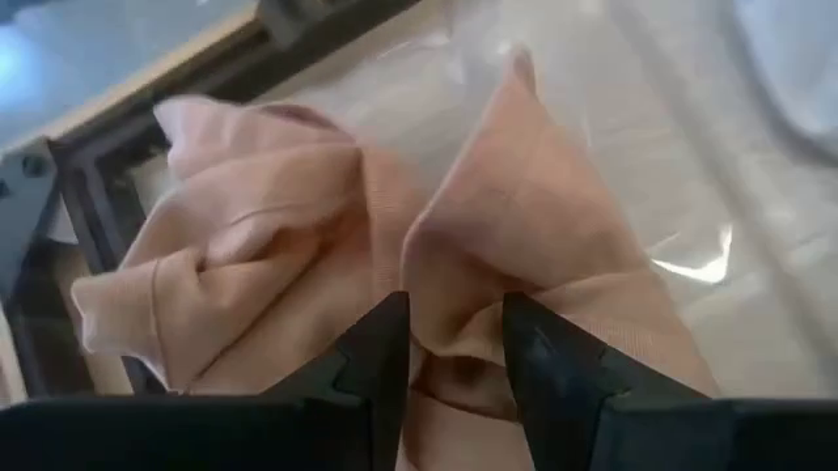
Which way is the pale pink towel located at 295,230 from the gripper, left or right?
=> left
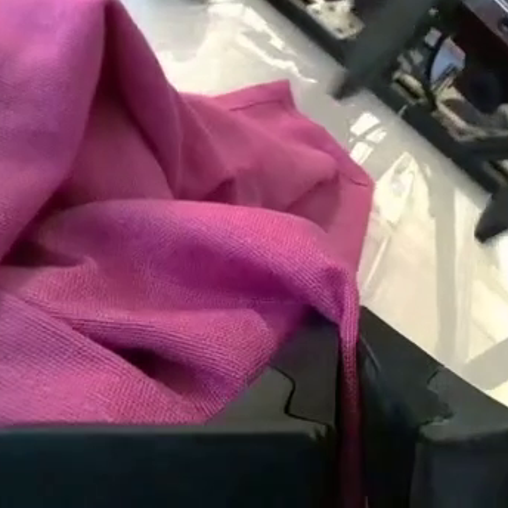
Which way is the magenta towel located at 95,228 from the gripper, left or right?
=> left
